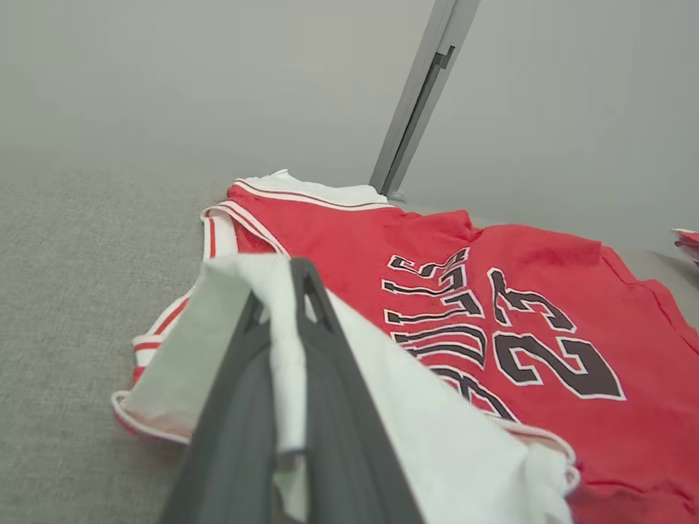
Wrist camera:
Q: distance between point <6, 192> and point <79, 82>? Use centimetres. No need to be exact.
40 centimetres

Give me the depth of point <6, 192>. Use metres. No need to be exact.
0.28 metres

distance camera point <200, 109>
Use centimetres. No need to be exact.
63 centimetres

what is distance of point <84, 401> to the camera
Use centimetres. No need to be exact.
17 centimetres

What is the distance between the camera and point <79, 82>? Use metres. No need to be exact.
0.57 metres

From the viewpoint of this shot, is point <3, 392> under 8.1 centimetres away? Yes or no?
no

